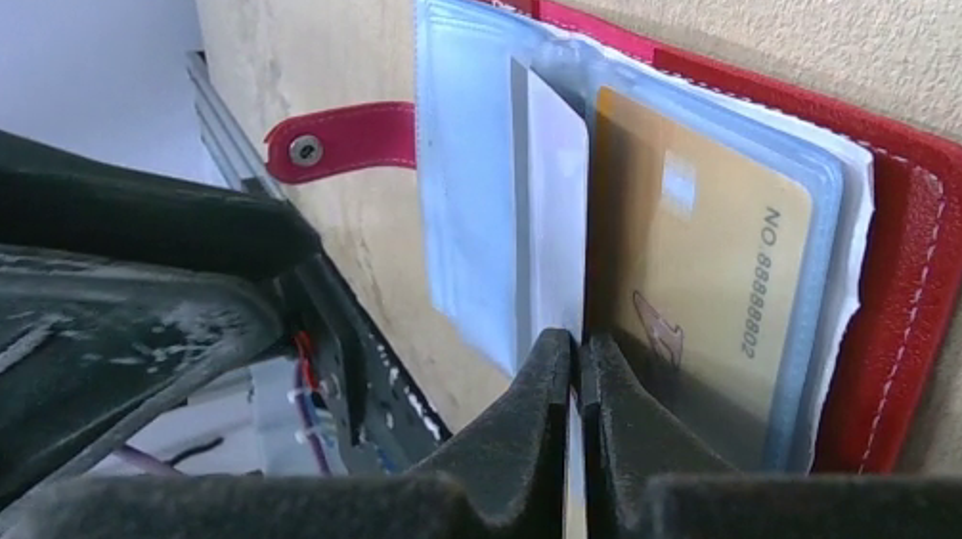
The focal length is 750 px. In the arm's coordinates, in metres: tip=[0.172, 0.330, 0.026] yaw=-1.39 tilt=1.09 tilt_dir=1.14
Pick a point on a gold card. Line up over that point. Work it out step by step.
Gold card: at (695, 230)
Going straight down, the gripper lands at: (639, 326)
Error right in the image ≈ 0.028 m
Error up in the image ≈ 0.030 m
Image right, in the arm's axes = (cos(yaw), sin(yaw)) = (cos(-1.39), sin(-1.39)) = (0.180, -0.984)
Image up, in the arm's axes = (-sin(yaw), cos(yaw)) = (0.984, 0.180)
Move = error right × image right + error up × image up = 0.028 × (0.180, -0.984) + 0.030 × (0.984, 0.180) = (0.035, -0.022) m
Target = tip + move = (0.172, 0.330) + (0.035, -0.022) = (0.207, 0.308) m
Distance to move = √(0.035² + (-0.022)²) = 0.041 m
Lined up already (within 0.02 m)? 0.041 ≥ 0.02, so no
